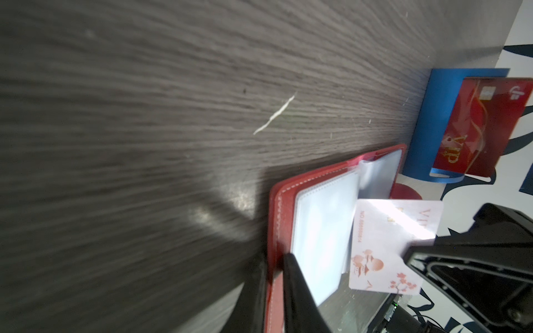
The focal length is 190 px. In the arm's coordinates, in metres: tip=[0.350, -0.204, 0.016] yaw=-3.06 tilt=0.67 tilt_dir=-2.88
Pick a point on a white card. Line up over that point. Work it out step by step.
White card: pixel (393, 224)
Spot straight below the gripper: (269, 268)
Error right in the image ≈ 0.089 m
Error up in the image ≈ -0.002 m
Image right, in the arm's axes = (cos(yaw), sin(yaw)) = (cos(-3.06), sin(-3.06)) = (-0.997, -0.082)
Image up, in the arm's axes = (-sin(yaw), cos(yaw)) = (0.082, -0.997)
Move = error right · image right + error up · image up = 0.089 · (-0.997, -0.082) + (-0.002) · (0.082, -0.997) = (-0.089, -0.005) m
New position = tip + move = (0.350, -0.204) + (-0.089, -0.005) = (0.261, -0.209) m
Length of the move = √((-0.089)² + (-0.005)²) = 0.089 m
Lined up before moving (within 0.02 m)? 0.089 ≥ 0.02, so no
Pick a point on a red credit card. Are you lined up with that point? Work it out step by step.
Red credit card: pixel (491, 100)
Spot straight below the gripper: (269, 268)
Error right in the image ≈ 0.220 m
Error up in the image ≈ 0.071 m
Image right, in the arm's axes = (cos(yaw), sin(yaw)) = (cos(-3.06), sin(-3.06)) = (-0.997, -0.082)
Image up, in the arm's axes = (-sin(yaw), cos(yaw)) = (0.082, -0.997)
Move = error right · image right + error up · image up = 0.220 · (-0.997, -0.082) + 0.071 · (0.082, -0.997) = (-0.214, -0.089) m
New position = tip + move = (0.350, -0.204) + (-0.214, -0.089) = (0.136, -0.293) m
Length of the move = √((-0.214)² + (-0.089)²) = 0.232 m
Lined up (within 0.02 m)? 0.232 ≥ 0.02, so no
